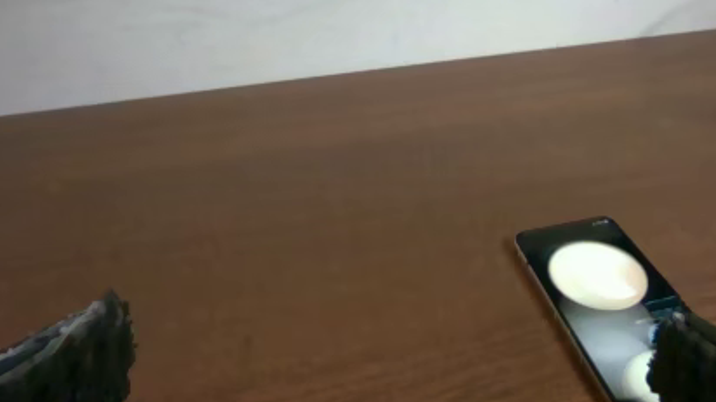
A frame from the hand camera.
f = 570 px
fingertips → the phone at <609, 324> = 24.5 centimeters
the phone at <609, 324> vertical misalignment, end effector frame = down 15.1 centimeters
